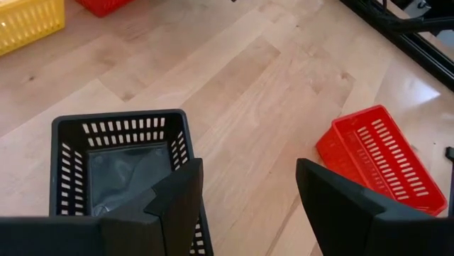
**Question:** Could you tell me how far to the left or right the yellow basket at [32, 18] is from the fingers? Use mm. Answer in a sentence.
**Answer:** The left-right offset of the yellow basket with respect to the end effector is 215 millimeters left.

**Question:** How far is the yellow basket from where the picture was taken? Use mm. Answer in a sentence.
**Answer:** The yellow basket has a depth from the camera of 237 millimeters.

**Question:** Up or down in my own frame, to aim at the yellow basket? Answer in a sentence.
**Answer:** For the fingers to point right at the yellow basket, the wrist-cam view says move up.

